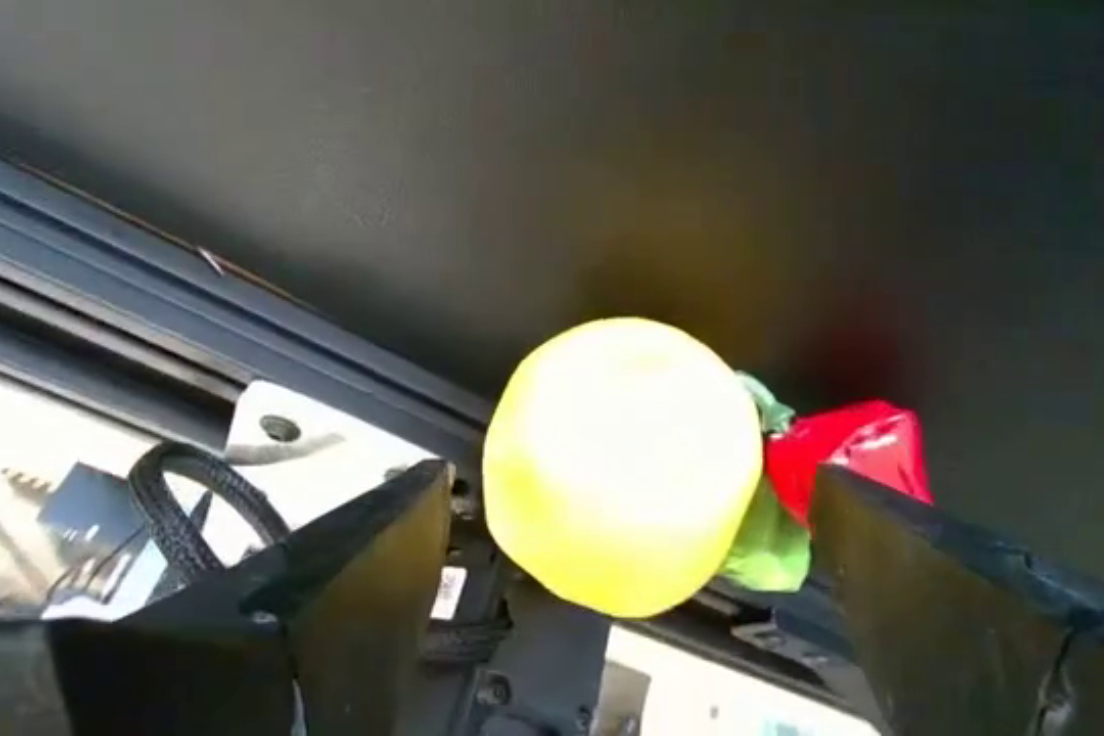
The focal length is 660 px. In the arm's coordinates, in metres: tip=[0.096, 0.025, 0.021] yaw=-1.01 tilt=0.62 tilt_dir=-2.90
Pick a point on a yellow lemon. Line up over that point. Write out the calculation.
Yellow lemon: pixel (622, 442)
Spot straight below the gripper: (639, 481)
Gap right in the image ≈ -0.005 m
Gap up in the image ≈ 0.004 m
Image right, in the arm's axes = (cos(yaw), sin(yaw)) = (cos(-1.01), sin(-1.01)) = (0.532, -0.847)
Image up, in the arm's axes = (-sin(yaw), cos(yaw)) = (0.847, 0.532)
Move = gap right * image right + gap up * image up = -0.005 * (0.532, -0.847) + 0.004 * (0.847, 0.532) = (0.001, 0.006) m
Target = tip + move = (0.096, 0.025) + (0.001, 0.006) = (0.097, 0.031) m
Distance to move = sqrt(0.001^2 + 0.006^2) = 0.006 m
Already lined up (within 0.02 m)? 0.006 < 0.02, so yes
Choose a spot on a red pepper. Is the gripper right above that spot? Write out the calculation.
Red pepper: pixel (863, 438)
Spot straight below the gripper: (639, 481)
Gap right in the image ≈ 0.040 m
Gap up in the image ≈ -0.010 m (measured parallel to the ground, though from here the point appears above the landing spot)
Image right, in the arm's axes = (cos(yaw), sin(yaw)) = (cos(-1.01), sin(-1.01)) = (0.532, -0.847)
Image up, in the arm's axes = (-sin(yaw), cos(yaw)) = (0.847, 0.532)
Move = gap right * image right + gap up * image up = 0.040 * (0.532, -0.847) + (-0.010) * (0.847, 0.532) = (0.013, -0.039) m
Target = tip + move = (0.096, 0.025) + (0.013, -0.039) = (0.109, -0.014) m
Distance to move = sqrt(0.013^2 + (-0.039)^2) = 0.041 m
Lined up (within 0.02 m)? 0.041 >= 0.02, so no
